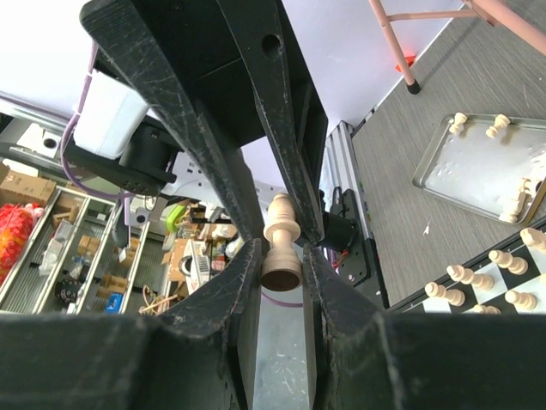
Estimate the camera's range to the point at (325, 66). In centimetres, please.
75.9cm
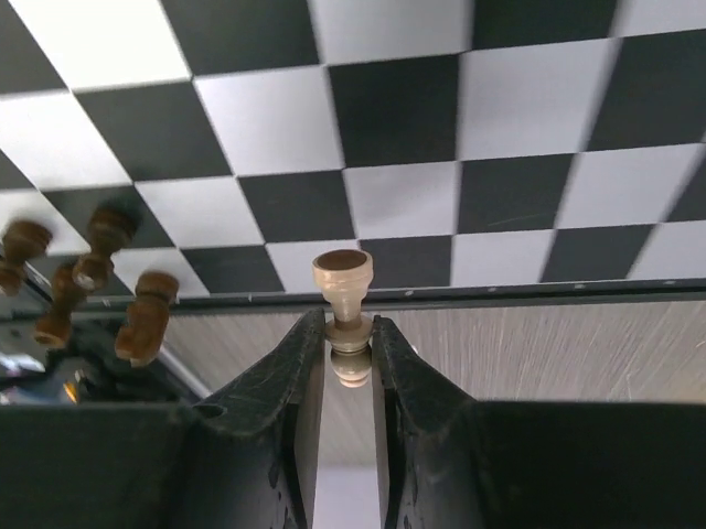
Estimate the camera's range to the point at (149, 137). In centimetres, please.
14.4cm
